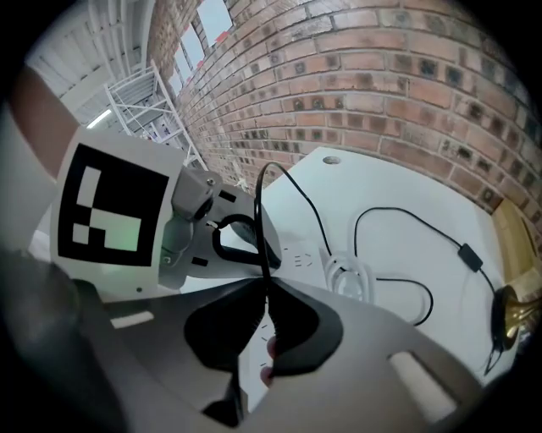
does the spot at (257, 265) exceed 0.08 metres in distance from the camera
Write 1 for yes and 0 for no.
1
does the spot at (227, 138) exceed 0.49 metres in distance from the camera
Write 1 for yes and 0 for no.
1
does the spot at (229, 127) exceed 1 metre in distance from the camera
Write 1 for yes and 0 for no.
0
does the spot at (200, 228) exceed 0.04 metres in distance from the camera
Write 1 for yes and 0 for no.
1
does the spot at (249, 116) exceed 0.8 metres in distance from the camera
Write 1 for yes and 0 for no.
0
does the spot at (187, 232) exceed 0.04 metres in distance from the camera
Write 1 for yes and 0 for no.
1
